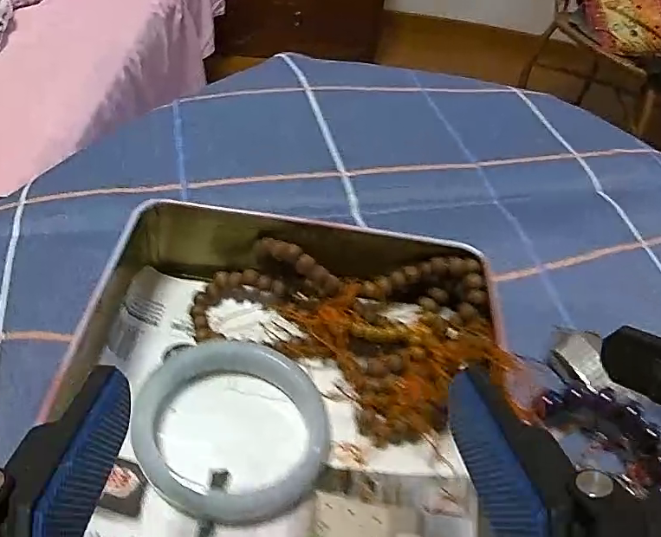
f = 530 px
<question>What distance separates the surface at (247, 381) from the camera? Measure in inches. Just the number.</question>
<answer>8.2</answer>
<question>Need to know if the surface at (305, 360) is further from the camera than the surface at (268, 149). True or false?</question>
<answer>False.</answer>
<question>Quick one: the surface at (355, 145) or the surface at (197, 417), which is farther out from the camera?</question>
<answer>surface at (355, 145)</answer>
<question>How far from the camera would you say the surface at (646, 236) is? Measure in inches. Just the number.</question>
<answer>12.1</answer>
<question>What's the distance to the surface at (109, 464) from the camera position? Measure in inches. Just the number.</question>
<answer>3.8</answer>
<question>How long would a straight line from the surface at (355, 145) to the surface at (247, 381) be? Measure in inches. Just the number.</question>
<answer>6.8</answer>
